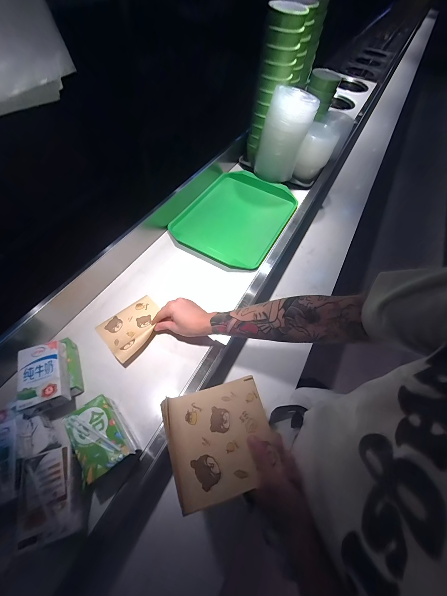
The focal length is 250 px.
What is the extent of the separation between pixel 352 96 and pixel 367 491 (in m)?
1.87

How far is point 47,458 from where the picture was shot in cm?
36.3

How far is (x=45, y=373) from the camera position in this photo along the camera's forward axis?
0.43m

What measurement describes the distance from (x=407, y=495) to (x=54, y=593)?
0.56 m

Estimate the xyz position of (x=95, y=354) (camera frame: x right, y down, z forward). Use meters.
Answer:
(-0.272, 0.120, 0.527)

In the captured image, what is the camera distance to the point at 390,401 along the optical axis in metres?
0.29

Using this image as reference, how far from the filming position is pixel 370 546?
0.23 metres

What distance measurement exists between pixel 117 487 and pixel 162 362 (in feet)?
0.74

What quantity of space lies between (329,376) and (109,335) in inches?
24.05

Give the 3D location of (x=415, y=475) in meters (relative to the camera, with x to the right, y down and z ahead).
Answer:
(0.161, 0.148, 0.208)

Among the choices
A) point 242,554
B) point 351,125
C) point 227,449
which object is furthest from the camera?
point 351,125

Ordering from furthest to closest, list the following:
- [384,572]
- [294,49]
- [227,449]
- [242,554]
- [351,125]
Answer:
[351,125]
[294,49]
[242,554]
[227,449]
[384,572]

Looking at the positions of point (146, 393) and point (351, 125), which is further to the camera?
point (351, 125)

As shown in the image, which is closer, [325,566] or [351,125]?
[325,566]

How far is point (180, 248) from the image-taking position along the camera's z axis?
28.30 inches

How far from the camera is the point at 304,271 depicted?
0.89 m

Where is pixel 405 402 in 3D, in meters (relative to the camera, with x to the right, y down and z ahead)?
(0.187, 0.108, 0.256)

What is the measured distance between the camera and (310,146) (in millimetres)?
825

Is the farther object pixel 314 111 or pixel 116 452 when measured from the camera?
pixel 314 111

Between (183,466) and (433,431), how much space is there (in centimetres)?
27.1

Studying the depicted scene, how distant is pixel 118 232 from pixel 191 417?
3.447 ft

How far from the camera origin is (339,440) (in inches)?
13.21

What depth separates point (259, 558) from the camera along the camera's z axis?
1.317 ft
